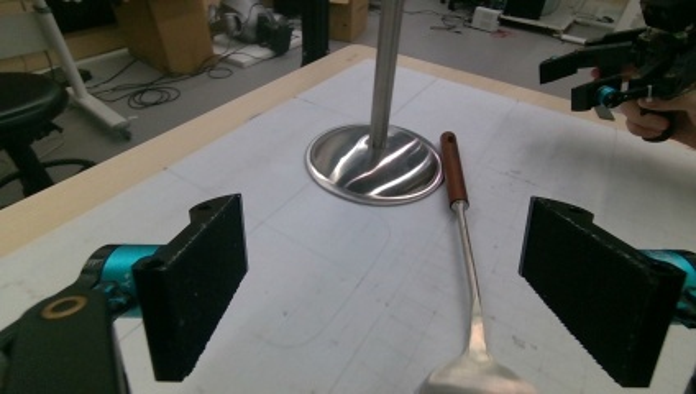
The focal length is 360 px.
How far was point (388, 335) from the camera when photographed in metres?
0.231

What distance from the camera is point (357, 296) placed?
9.90 inches

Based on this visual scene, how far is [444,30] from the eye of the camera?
119.71 inches

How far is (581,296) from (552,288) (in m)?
0.010

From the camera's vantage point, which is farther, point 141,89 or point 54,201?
point 141,89

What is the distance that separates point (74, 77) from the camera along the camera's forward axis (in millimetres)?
1523

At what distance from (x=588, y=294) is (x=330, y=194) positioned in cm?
26.7

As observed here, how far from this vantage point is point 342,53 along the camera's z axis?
67.1cm

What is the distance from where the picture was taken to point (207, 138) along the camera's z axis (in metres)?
0.413

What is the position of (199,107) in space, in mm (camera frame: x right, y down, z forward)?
(-717, -431, 1729)

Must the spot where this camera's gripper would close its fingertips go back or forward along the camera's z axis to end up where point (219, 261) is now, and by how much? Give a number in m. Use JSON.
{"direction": "back", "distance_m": 0.029}

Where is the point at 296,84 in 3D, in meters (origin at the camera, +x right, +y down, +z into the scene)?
(-0.077, -0.171, 0.546)

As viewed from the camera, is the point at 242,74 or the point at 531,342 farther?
the point at 242,74

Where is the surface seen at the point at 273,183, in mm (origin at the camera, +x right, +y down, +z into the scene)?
(-70, -12, 342)

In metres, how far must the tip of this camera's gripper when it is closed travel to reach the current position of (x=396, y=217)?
0.205

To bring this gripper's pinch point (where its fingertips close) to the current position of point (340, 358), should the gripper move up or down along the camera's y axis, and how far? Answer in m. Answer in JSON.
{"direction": "down", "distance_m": 0.093}

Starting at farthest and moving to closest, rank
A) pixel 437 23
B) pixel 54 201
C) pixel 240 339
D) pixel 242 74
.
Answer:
pixel 437 23, pixel 242 74, pixel 54 201, pixel 240 339

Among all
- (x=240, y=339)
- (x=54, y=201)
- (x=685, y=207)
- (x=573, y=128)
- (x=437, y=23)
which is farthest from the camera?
(x=437, y=23)

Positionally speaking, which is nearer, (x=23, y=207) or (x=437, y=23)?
(x=23, y=207)

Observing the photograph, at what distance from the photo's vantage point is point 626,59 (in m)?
0.348

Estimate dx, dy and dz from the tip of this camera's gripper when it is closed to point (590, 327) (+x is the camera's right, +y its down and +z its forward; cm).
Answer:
(4.2, 2.2, -3.6)

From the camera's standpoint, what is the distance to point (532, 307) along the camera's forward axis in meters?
0.252

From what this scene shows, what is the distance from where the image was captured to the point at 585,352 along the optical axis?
229 mm

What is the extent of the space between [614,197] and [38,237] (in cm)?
51.6

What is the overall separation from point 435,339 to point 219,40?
8.233ft

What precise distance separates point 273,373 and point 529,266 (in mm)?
168

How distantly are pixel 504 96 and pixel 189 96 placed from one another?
1.695 m
